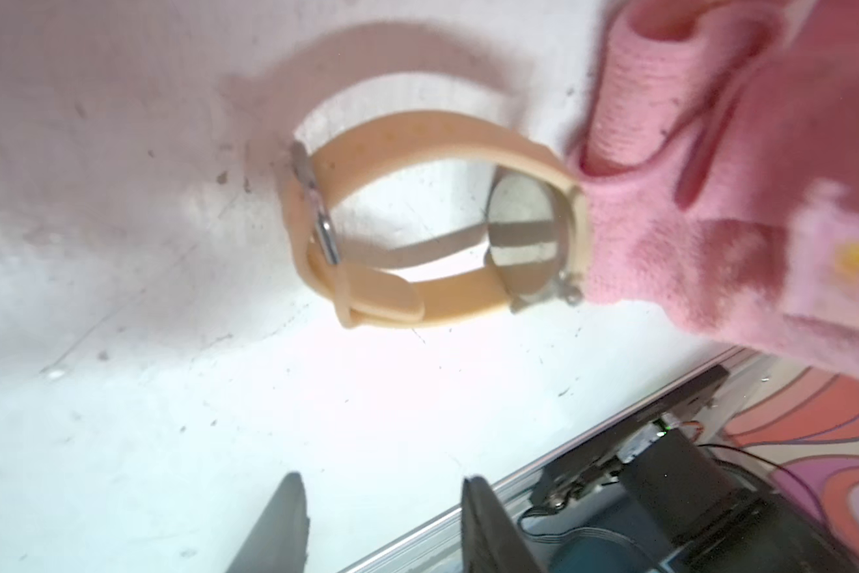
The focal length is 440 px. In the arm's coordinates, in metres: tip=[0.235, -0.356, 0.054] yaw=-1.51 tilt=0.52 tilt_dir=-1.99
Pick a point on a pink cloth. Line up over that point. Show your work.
Pink cloth: at (790, 173)
Spot straight below the gripper: (313, 356)
Gap right in the picture ≈ 0.108 m
Gap up in the picture ≈ 0.048 m
Picture right, in the arm's axes = (cos(yaw), sin(yaw)) = (cos(-1.51), sin(-1.51)) = (0.061, -0.998)
Picture up, in the arm's axes = (-sin(yaw), cos(yaw)) = (0.998, 0.061)
Move = gap right · picture right + gap up · picture up = 0.108 · (0.061, -0.998) + 0.048 · (0.998, 0.061) = (0.054, -0.105) m
Goal = tip + move = (0.235, -0.356) + (0.054, -0.105) = (0.289, -0.461) m
Distance to move = √(0.054² + (-0.105)²) = 0.118 m
Already lined up (within 0.02 m)? 0.118 ≥ 0.02, so no
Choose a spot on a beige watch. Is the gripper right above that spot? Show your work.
Beige watch: at (535, 265)
Spot straight below the gripper: (313, 356)
Gap right in the picture ≈ 0.052 m
Gap up in the picture ≈ 0.029 m
Picture right, in the arm's axes = (cos(yaw), sin(yaw)) = (cos(-1.51), sin(-1.51)) = (0.061, -0.998)
Picture up, in the arm's axes = (-sin(yaw), cos(yaw)) = (0.998, 0.061)
Move = gap right · picture right + gap up · picture up = 0.052 · (0.061, -0.998) + 0.029 · (0.998, 0.061) = (0.032, -0.050) m
Goal = tip + move = (0.235, -0.356) + (0.032, -0.050) = (0.267, -0.406) m
Distance to move = √(0.032² + (-0.050)²) = 0.059 m
Lined up (within 0.02 m)? 0.059 ≥ 0.02, so no
